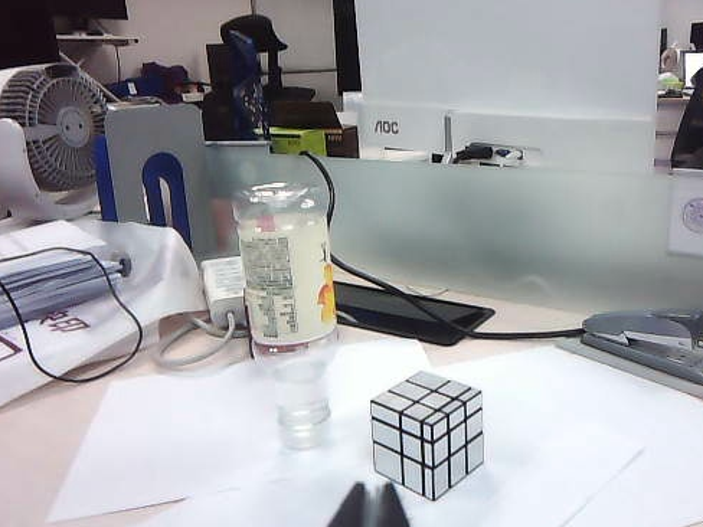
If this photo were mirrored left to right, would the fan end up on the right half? yes
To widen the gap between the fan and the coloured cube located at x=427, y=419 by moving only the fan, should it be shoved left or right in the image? left
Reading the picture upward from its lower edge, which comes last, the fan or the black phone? the fan
